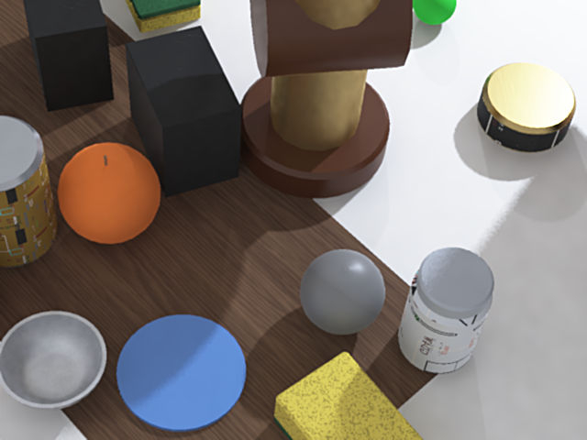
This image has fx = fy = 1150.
Which one is more in the foreground, the can at pixel (526, 107) or the bowl at pixel (51, 360)?

bowl

need distance the can at pixel (526, 107) to the box at pixel (183, 110)
Use m.

0.312

Please determine how far apart the bowl at pixel (51, 360) and the ball at pixel (342, 291) are. Use m.

0.229

Need depth of point (163, 39) from the camera. Use m.

0.958

What's the depth to point (315, 255), in m?

0.956

the camera and the box at pixel (183, 110) more than 0.6 m apart? Reply YES or NO.

YES

From the camera's point of view, which is nearer: the ball at pixel (342, 291) or point (227, 5)?

ball at pixel (342, 291)

